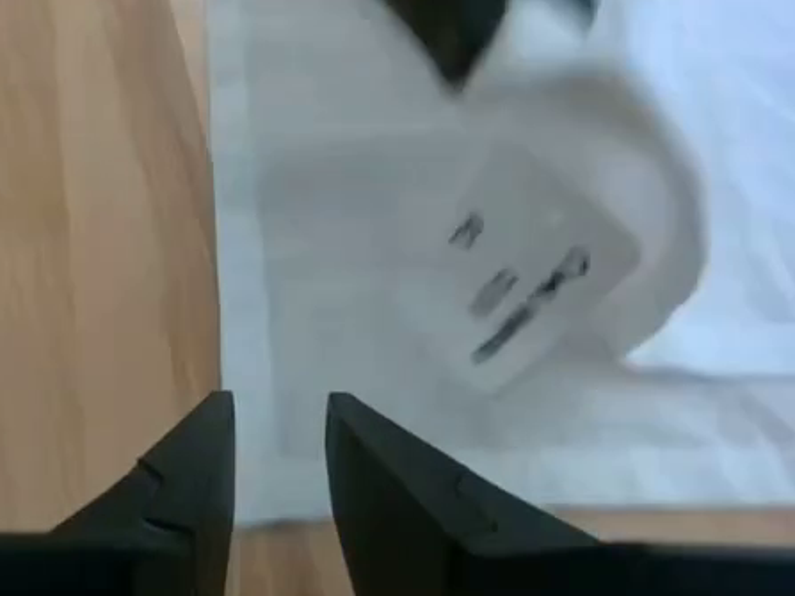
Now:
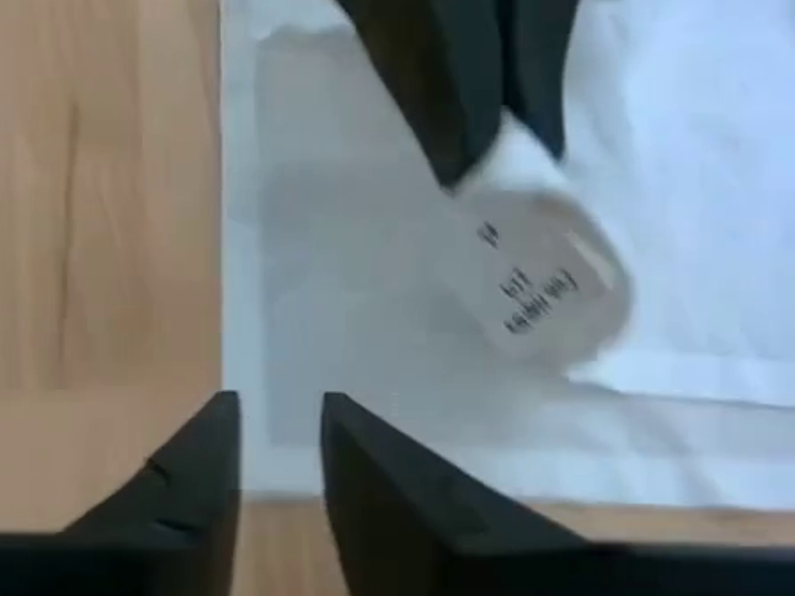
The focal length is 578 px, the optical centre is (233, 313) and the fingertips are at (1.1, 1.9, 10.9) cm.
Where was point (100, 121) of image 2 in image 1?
[19, 200]
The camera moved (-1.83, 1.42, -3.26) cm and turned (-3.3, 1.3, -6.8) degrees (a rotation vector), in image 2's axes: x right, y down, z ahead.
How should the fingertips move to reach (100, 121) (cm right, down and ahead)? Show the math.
Match in image 1: (19, 200)
Lens distortion: small
With the camera's turn undone = (19, 200) rotated by (3.3, -1.3, 6.8) degrees = (18, 138)
Disparity in x = 18 - 100 = -82 px
Pixels from centre = 18 - 233 = -215 px
Depth = (focal length * move right - pixels from centre * move ahead) / disparity = (578 * (-1.83) - (-215) * (-3.26)) / (-82) = (-1057.74 - 700.9) / (-82) = -1758.64 / (-82) = 21.4 cm
Right of the camera = (x - centre x) * depth / focal length = (100 - 233) * 21.4 / 578 = -4.9 cm
Down from the camera = (y - centre y) * depth / focal length = (121 - 313) * 21.4 / 578 = -7.1 cm
From the fingertips = (right, down, depth) - fingertips = (-4.9, -7.1, 21.4) - (1.1, 1.9, 10.9) = (-6.0, -9.0, 10.5) cm
Between the fingers? no
